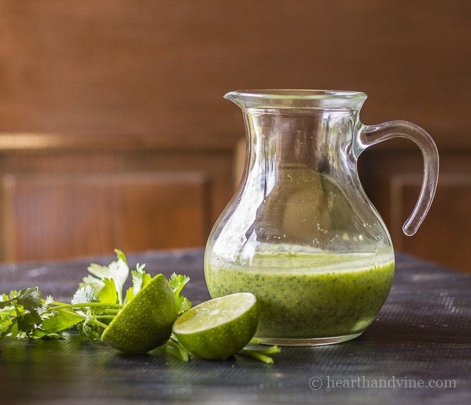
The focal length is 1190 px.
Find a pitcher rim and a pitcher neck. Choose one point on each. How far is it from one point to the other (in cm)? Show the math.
Pitcher rim: at (297, 99), depth ≈ 71.5 cm
Pitcher neck: at (299, 137), depth ≈ 72.8 cm
Offset in the image plane ≈ 2.2 cm
Depth offset = 72.8 − 71.5 = 1.3 cm
Distance = √(offset in the image plane² + depth offset²) = √(2.2² + 1.3²) = 2.6 cm
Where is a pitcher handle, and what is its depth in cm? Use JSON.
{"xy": [428, 161], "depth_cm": 76.2}
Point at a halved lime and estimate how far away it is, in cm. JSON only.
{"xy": [218, 326], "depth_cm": 67.0}
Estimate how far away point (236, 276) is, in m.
0.715
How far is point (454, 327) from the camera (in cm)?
76.1
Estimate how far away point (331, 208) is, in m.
0.724
